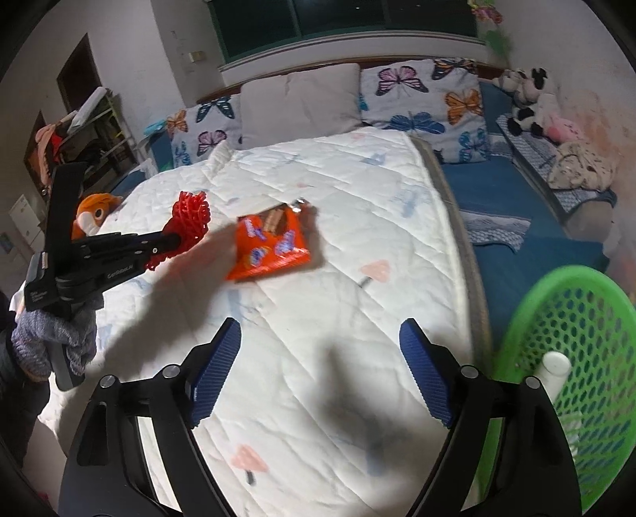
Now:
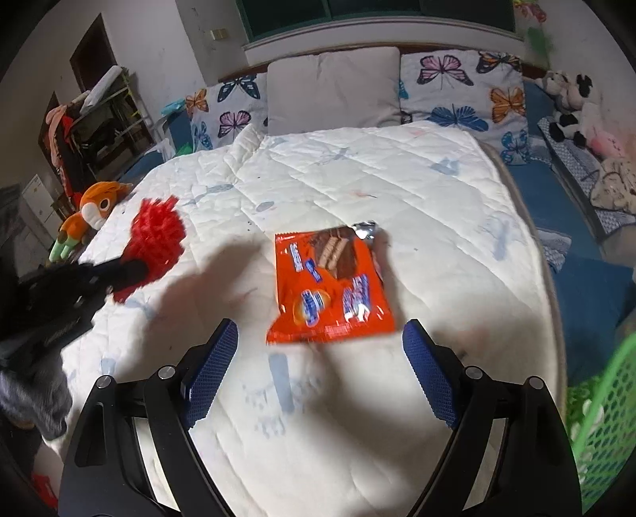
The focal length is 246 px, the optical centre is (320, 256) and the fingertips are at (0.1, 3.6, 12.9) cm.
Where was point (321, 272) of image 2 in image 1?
[265, 234]
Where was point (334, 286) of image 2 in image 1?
[273, 241]
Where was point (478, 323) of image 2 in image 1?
[382, 259]
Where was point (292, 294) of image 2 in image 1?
[246, 251]
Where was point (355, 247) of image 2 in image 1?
[287, 214]
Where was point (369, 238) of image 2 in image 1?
[299, 209]
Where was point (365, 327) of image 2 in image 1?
[290, 261]
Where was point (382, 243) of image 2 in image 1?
[312, 214]
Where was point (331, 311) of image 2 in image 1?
[269, 254]
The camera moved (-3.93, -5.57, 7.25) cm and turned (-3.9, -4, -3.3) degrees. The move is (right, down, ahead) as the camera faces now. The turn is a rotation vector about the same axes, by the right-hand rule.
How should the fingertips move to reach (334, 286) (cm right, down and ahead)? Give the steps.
Same point in image 1: (273, 241)
Lens distortion: small
Corrected for the turn = (273, 241) rotated by (3.9, 4, 3.3) degrees = (292, 222)
Parallax in y = 222 − 286 = -64 px
Pixels from centre = 222 − 256 = -34 px
Depth = (focal length × move down − pixels from centre × move ahead) / parallax = (246 × (-5.57) − (-34) × 7.25) / (-64) = (-1370.22 − (-246.5)) / (-64) = -1123.72 / (-64) = 17.6 cm
Right of the camera = (x − centre x) × depth / focal length = (334 − 320) × 17.6 / 246 = 1.0 cm
Down from the camera = (y − centre y) × depth / focal length = (286 − 256) × 17.6 / 246 = 2.1 cm
From the fingertips = (right, down, depth) − fingertips = (1.0, 2.1, 17.6) − (0.1, 3.6, 12.9) = (0.9, -1.5, 4.7) cm
Is that point where the fingertips would close? no
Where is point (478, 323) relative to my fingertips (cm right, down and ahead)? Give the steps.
Same point in image 1: (382, 259)
Lens distortion: too large to triangulate
Depth ≈ 14.1 cm
Right of the camera ≈ 11.1 cm
Down from the camera ≈ 4.7 cm
From the fingertips = (right, down, depth) − fingertips = (11.1, 4.7, 14.1) − (0.1, 3.6, 12.9) = (11.0, 1.1, 1.2) cm
Is that point where the fingertips would close? no
